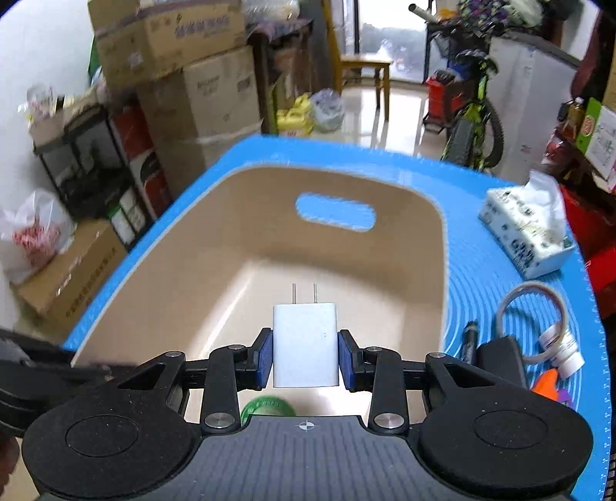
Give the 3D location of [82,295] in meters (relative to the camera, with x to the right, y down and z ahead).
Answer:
(-0.727, 0.076, 0.724)

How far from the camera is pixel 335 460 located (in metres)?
0.046

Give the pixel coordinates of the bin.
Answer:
[346, 269]

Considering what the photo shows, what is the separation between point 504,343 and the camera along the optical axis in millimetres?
224

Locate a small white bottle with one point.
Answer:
(562, 347)

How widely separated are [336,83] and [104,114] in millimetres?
1465

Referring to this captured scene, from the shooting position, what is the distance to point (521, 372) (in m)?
0.199

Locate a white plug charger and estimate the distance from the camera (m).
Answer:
(305,345), 0.129 m

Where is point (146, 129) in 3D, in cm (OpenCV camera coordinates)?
(-59.8, -52.9, 86.1)

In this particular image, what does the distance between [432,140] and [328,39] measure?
98.3cm

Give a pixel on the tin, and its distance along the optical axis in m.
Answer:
(267, 406), 0.211 m

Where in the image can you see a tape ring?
(531, 308)

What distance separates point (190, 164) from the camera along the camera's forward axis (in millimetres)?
914

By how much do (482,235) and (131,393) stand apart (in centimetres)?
42.2

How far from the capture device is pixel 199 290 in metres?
0.261

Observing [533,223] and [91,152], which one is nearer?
[533,223]

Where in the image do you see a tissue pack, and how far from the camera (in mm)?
(528, 231), 284 mm

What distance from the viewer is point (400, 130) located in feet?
5.615

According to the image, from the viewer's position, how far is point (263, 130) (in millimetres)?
1185

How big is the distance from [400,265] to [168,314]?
0.723ft

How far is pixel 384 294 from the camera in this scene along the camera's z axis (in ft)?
0.966

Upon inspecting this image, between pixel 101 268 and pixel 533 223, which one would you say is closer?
pixel 533 223

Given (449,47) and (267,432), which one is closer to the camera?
(267,432)
